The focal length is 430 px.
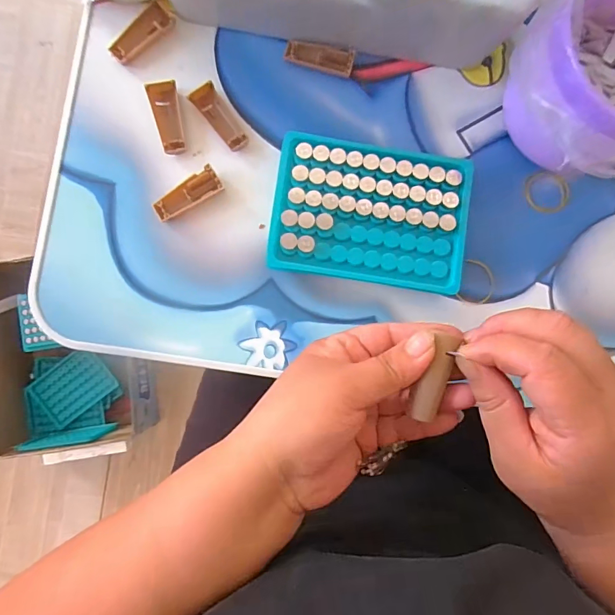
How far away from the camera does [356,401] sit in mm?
213

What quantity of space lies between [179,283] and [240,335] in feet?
0.185

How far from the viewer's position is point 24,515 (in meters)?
0.778

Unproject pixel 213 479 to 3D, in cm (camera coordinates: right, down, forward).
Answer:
(-4.6, 8.4, 20.8)

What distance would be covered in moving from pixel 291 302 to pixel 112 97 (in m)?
0.195

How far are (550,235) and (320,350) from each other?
0.202 meters

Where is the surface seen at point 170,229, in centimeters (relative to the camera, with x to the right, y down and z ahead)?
(-9.7, -5.5, 30.3)

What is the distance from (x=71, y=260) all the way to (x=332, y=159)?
0.633ft

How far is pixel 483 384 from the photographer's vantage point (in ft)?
0.711

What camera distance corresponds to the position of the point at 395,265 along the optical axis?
0.291m

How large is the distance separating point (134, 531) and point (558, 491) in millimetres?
207

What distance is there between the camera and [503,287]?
0.307 meters

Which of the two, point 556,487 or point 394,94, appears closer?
point 556,487

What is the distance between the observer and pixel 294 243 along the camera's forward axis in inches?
11.16

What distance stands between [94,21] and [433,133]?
26.2 cm

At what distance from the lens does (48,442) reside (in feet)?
2.342

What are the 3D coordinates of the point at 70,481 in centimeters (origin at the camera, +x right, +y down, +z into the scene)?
(-44.1, 32.5, 79.5)

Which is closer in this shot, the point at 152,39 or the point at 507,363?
the point at 507,363

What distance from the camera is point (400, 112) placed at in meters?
0.316

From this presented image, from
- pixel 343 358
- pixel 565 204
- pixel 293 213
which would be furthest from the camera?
pixel 565 204

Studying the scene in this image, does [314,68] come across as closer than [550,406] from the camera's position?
No

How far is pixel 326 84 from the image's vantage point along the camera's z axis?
316 mm

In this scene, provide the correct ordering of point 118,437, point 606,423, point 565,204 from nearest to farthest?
point 606,423, point 565,204, point 118,437
